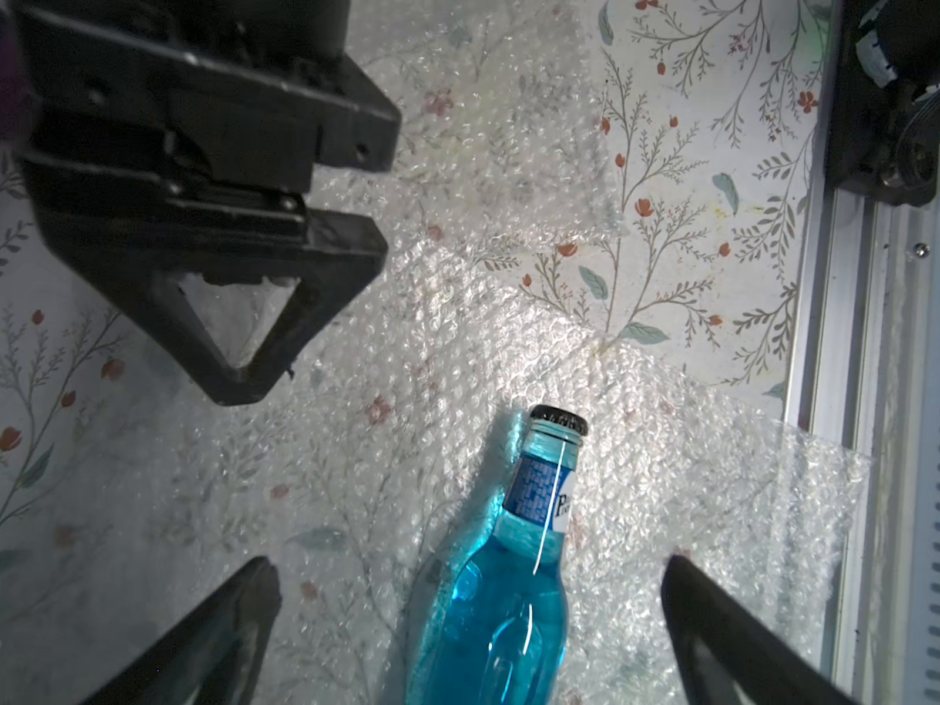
1. Check which is nearer my gripper tips — the bright blue wine bottle @ (503,637) or the bubble wrap @ (494,182).
The bright blue wine bottle.
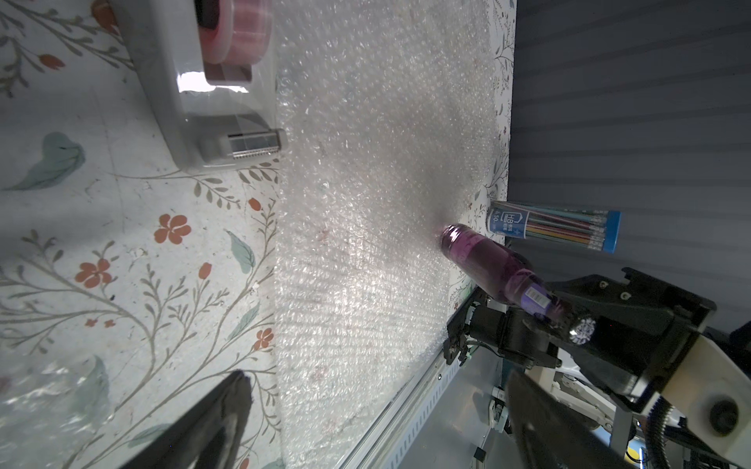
2. Check which is nearer my gripper tips — the pink roll @ (233,44) or the bubble wrap @ (387,114).
The pink roll.
